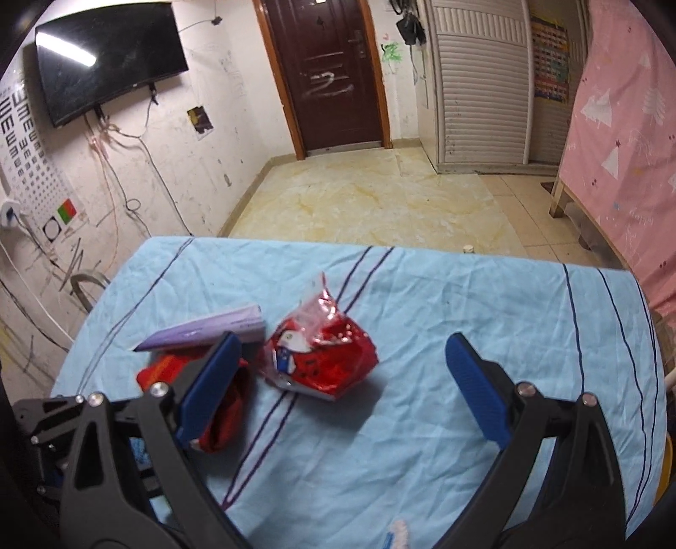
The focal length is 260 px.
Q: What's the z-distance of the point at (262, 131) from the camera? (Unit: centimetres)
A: 214.0 cm
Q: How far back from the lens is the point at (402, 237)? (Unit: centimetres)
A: 132.4 cm
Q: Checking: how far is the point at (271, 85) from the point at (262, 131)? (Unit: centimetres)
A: 46.1 cm
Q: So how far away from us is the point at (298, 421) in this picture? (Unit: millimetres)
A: 119 mm
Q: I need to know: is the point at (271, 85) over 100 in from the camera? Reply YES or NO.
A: NO
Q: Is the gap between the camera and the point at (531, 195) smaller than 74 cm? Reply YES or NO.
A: NO
